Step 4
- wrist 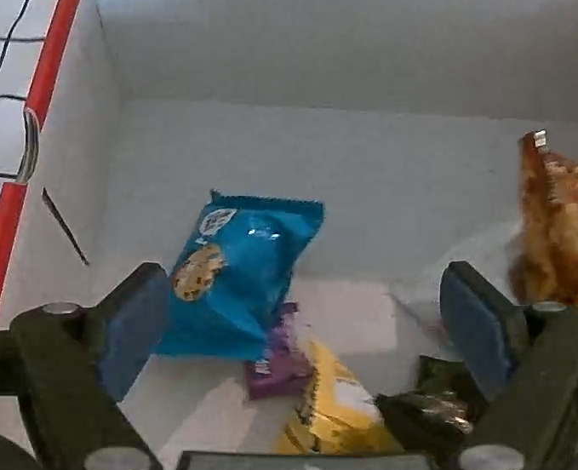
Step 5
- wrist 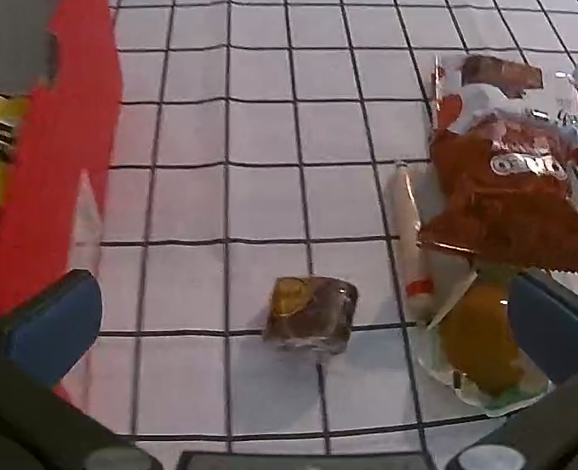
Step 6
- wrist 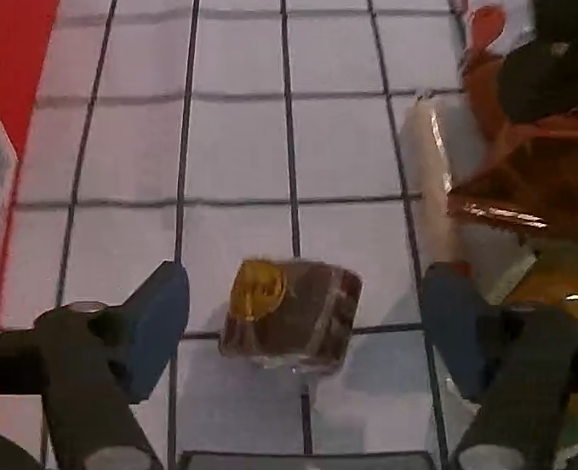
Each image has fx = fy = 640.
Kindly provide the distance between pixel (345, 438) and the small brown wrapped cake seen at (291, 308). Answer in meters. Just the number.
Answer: 0.041
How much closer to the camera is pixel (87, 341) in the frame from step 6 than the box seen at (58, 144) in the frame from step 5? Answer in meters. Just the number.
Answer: 0.130
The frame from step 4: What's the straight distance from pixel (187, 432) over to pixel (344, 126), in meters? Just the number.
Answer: 0.171
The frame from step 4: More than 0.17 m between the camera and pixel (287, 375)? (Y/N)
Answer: Y
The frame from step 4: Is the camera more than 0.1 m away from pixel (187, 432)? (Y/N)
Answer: Y
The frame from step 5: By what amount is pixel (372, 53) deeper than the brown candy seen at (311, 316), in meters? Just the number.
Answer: 0.131
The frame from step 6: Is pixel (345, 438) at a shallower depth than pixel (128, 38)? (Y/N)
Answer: Y
